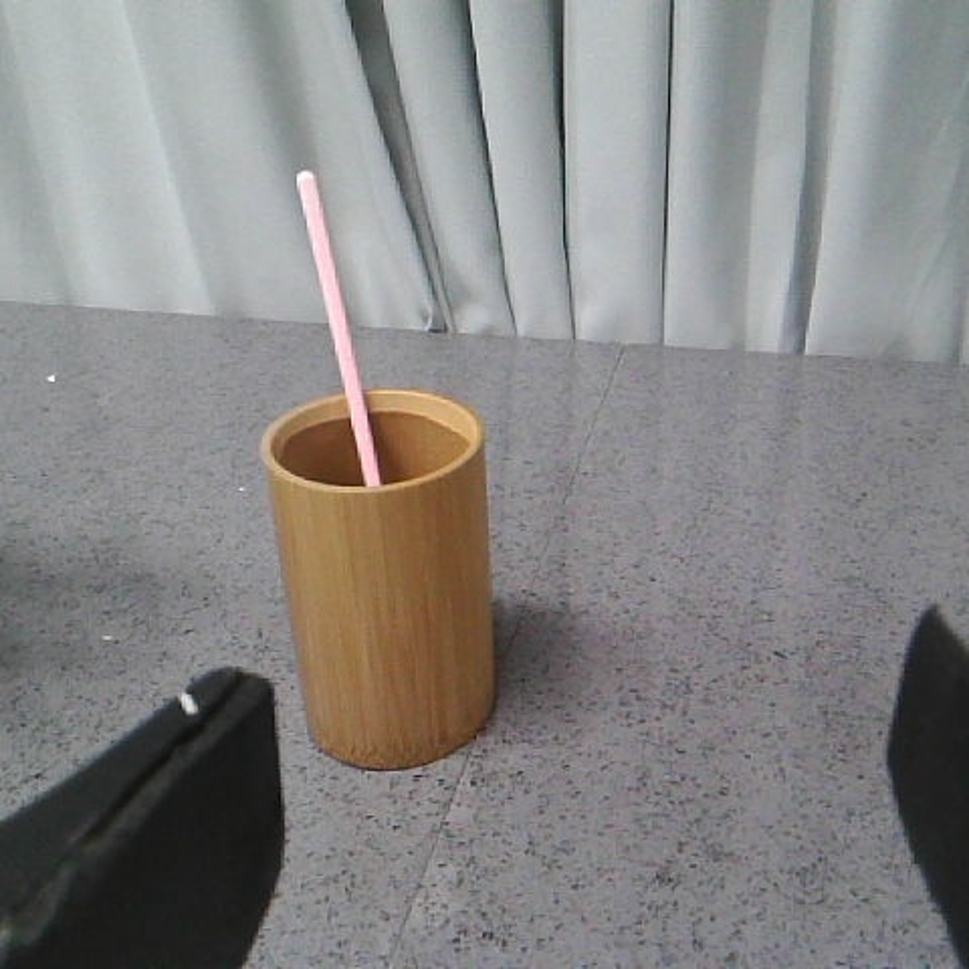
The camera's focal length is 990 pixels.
Input: Nudging the cup sideways with fingers on its right side in the camera's view: away from the gripper or toward the gripper?
Output: Away from the gripper
Input: Were the cup moved across to the gripper's other side, would it appear left of the gripper in the image?
Output: No
